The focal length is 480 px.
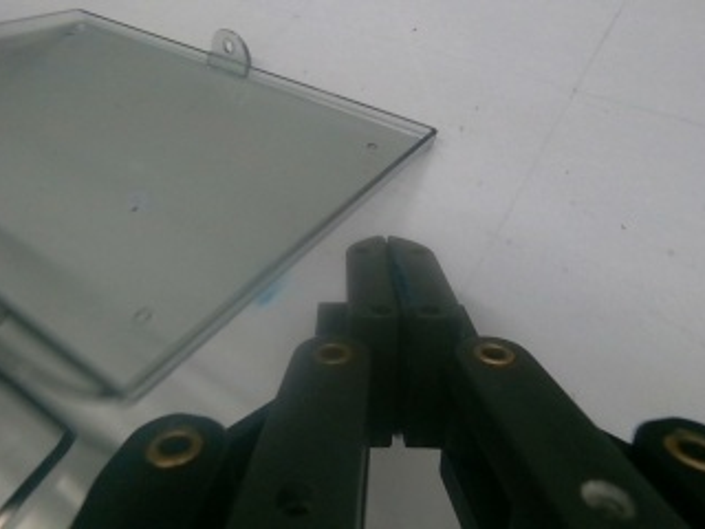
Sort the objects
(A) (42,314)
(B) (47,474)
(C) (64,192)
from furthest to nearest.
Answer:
(C) (64,192)
(A) (42,314)
(B) (47,474)

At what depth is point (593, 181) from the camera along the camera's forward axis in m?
0.145

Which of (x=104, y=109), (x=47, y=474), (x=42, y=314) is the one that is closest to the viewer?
(x=47, y=474)

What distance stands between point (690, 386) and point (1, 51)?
0.283 meters

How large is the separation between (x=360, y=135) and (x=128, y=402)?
10.7 cm

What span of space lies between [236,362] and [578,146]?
4.87 inches

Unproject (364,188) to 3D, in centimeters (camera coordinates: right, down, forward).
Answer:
(0.4, -2.4, 15.0)

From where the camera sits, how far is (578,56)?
0.587 feet

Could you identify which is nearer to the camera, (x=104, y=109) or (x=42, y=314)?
(x=42, y=314)

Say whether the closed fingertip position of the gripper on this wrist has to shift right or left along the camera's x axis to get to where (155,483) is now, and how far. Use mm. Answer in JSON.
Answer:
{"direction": "left", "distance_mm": 28}

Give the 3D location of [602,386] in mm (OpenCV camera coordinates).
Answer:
(58, 28, 111)

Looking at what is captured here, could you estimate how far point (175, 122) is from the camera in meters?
0.174

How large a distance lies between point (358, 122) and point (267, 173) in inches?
1.46

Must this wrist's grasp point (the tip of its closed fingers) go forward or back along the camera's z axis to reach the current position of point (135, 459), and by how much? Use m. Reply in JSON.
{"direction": "back", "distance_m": 0.060}

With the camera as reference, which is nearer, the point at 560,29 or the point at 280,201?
the point at 280,201

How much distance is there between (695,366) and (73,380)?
152 millimetres

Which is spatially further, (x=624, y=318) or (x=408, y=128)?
(x=408, y=128)

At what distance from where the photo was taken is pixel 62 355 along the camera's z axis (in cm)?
12.4

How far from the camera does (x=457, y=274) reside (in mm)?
130

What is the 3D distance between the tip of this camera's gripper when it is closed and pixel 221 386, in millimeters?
46

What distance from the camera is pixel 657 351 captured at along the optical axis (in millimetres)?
115

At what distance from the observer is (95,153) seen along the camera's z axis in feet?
0.551

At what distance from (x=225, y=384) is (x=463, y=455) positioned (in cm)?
6.8

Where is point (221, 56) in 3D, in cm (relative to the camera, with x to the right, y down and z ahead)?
(-5.4, -8.6, 19.5)

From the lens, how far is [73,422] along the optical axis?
0.114 meters

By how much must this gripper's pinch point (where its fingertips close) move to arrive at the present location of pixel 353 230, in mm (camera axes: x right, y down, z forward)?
(-7, -16, 29)

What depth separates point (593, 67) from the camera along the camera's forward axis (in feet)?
0.574
